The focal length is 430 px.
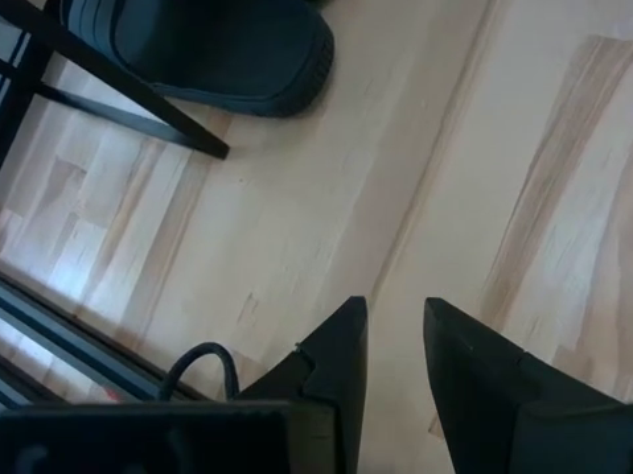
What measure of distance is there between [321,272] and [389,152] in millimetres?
82

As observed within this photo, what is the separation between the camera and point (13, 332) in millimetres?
349

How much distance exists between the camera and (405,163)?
24.9cm

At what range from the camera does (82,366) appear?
0.295m

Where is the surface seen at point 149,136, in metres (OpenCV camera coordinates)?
(-0.122, -0.074, 0.329)

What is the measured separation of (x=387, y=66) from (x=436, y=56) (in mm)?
30

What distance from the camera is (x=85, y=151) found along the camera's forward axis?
353mm

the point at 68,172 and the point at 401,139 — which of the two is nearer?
the point at 401,139

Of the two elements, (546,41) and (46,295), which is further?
(46,295)

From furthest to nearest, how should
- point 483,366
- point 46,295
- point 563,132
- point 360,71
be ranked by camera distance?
point 46,295, point 360,71, point 563,132, point 483,366

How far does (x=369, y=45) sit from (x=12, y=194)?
31.6cm

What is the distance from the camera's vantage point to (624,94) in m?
0.209

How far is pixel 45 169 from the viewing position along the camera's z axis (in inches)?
14.44

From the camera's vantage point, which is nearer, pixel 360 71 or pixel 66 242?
pixel 360 71

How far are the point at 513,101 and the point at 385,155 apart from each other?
78 millimetres

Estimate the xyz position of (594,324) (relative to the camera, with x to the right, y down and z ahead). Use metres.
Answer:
(0.136, 0.043, 0.197)

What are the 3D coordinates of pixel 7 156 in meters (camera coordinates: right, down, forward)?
(-0.262, -0.069, 0.389)

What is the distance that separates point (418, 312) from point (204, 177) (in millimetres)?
172

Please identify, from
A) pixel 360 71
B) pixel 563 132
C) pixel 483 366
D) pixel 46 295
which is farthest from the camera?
pixel 46 295

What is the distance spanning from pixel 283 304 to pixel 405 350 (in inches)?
3.09

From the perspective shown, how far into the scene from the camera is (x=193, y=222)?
30.0 cm

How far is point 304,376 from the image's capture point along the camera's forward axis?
6.5 centimetres

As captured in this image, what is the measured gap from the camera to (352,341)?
0.078 m
